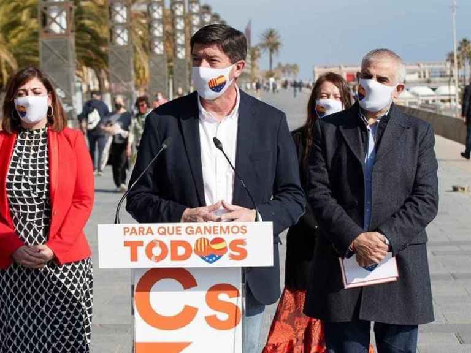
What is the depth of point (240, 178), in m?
3.730
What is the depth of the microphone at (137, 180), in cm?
393.4
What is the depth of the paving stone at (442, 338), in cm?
655.5
